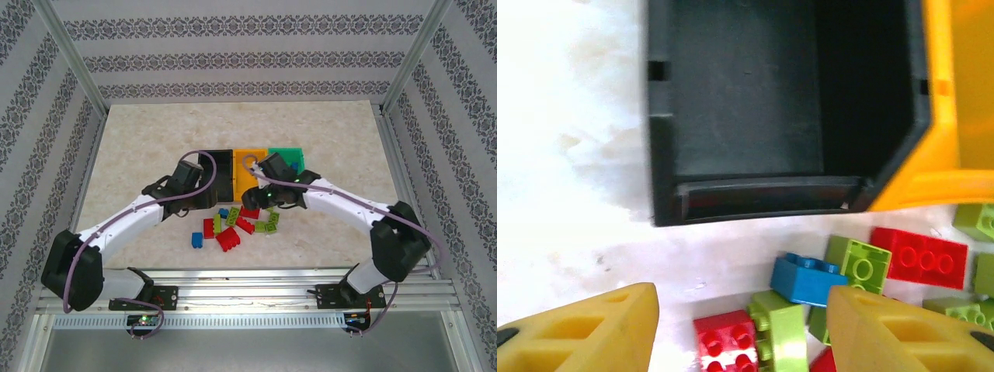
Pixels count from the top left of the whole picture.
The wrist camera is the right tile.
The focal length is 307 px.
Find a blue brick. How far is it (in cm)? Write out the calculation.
Position in the image: (804, 280)
Opposite edges: (804, 303), (814, 259)
Span in pixels = sqrt((814 - 804)^2 + (303 - 259)^2) = 45 px
Real span: about 2.5 cm
Depth = focal length * real span / span in pixels = 307 * 2.5 / 45 = 17.1 cm
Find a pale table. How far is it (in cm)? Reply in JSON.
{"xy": [568, 217], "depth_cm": 16.2}
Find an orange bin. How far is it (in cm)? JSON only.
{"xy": [951, 116], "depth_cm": 13.4}
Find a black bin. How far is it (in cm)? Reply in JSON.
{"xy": [661, 155], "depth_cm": 11.3}
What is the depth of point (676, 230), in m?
0.178
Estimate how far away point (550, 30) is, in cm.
16.3
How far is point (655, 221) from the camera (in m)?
0.142
